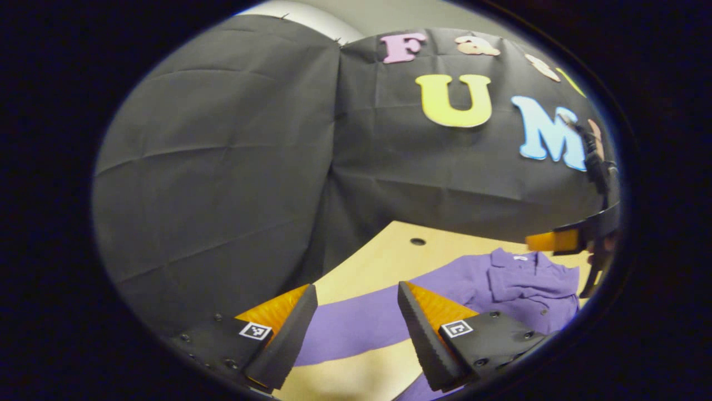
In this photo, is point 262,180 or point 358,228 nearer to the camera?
point 262,180

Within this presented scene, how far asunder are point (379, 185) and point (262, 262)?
29.59 inches

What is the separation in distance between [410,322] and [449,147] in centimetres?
76.9

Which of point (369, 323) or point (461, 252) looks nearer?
point (369, 323)

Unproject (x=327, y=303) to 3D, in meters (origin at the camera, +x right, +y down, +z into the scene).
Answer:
(-0.054, 0.221, 0.296)

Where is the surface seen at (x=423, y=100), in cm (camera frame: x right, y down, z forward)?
(33.1, -57.2, 68.2)

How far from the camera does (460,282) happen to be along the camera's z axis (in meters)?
0.34

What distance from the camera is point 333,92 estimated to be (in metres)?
0.96

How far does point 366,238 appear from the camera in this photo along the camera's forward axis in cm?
104.3

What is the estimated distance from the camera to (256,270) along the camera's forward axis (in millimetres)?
722

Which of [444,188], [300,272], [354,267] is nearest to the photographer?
[354,267]

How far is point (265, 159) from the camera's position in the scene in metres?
0.73

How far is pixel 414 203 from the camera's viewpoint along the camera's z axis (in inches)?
31.97

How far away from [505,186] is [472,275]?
0.46 m

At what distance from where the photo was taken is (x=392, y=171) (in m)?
0.85

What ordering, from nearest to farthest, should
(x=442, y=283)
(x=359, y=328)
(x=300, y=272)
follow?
(x=359, y=328)
(x=442, y=283)
(x=300, y=272)

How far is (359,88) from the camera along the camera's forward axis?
34.49 inches

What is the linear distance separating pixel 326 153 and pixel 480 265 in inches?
39.50

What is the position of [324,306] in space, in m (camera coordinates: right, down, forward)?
(-0.060, 0.223, 0.288)

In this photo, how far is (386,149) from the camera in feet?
2.80

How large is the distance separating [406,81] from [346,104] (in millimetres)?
411

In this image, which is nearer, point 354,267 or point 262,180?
point 354,267

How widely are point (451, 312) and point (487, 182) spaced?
0.72 m
